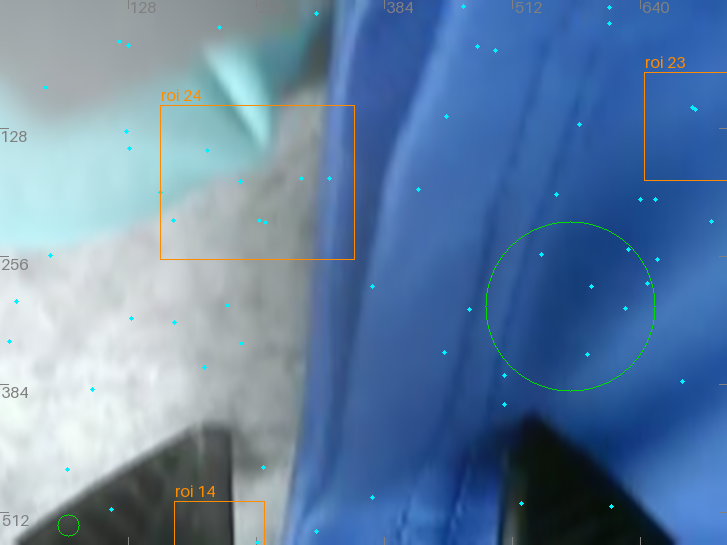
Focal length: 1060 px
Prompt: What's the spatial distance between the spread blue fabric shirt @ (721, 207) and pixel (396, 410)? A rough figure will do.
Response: 4 cm

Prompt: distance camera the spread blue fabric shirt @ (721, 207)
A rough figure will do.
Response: It's roughly 11 cm from the lens.

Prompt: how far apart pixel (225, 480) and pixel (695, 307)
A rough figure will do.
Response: ~5 cm

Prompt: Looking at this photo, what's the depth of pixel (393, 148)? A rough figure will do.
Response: Approximately 10 cm.

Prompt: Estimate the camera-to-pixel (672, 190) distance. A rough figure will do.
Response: Roughly 11 cm.

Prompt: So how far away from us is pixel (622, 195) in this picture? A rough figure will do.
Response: 11 cm from the camera.

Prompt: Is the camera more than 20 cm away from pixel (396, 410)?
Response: no

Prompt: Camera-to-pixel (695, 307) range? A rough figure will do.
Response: Maybe 11 cm.

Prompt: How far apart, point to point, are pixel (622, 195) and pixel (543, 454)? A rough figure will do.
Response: My estimate is 3 cm.

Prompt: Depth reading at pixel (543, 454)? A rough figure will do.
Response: The depth is 11 cm.

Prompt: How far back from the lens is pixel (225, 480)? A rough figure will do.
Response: Approximately 12 cm.

